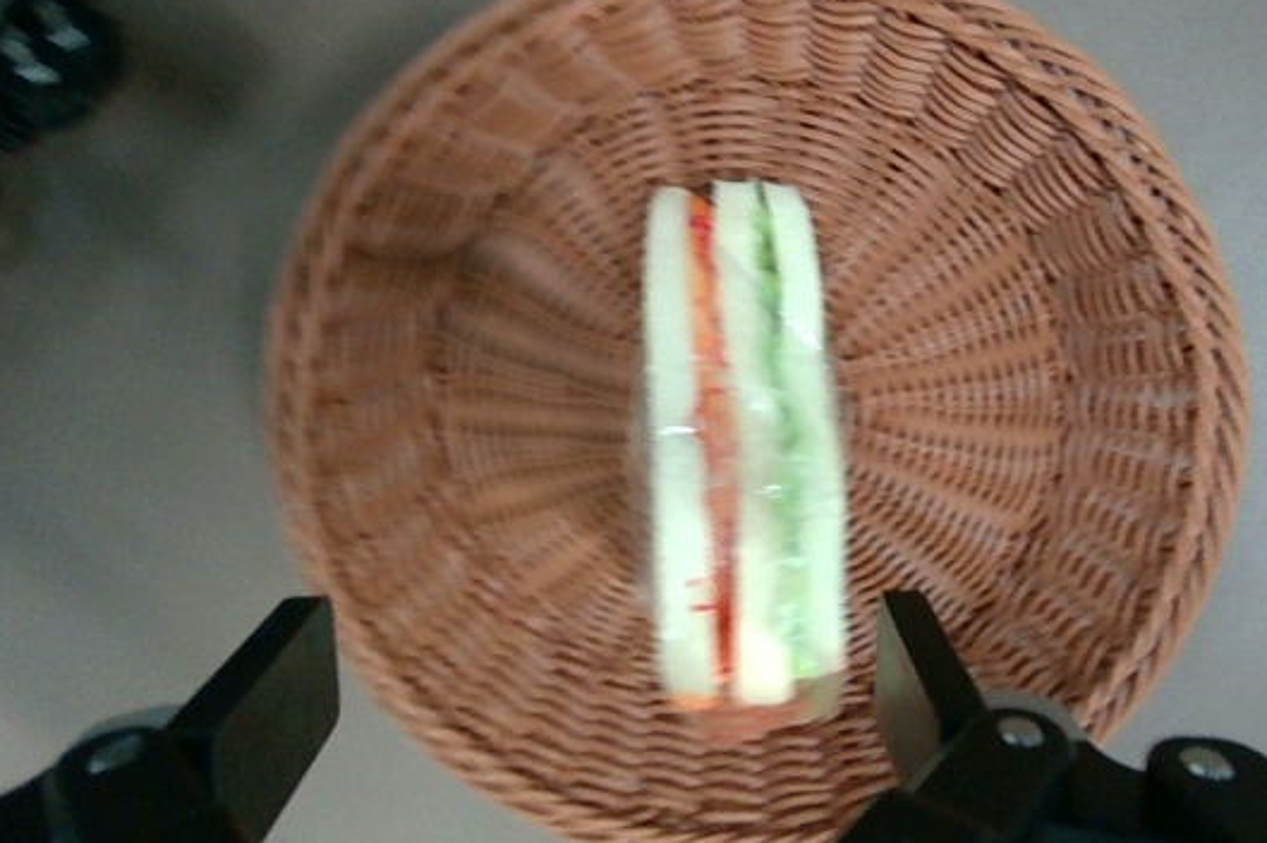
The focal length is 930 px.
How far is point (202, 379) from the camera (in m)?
0.337
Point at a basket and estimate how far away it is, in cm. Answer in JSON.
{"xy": [1035, 267], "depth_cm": 30.4}
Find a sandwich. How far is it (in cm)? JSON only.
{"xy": [738, 449], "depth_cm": 23.6}
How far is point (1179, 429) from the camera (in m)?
0.274
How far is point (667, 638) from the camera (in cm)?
21.7
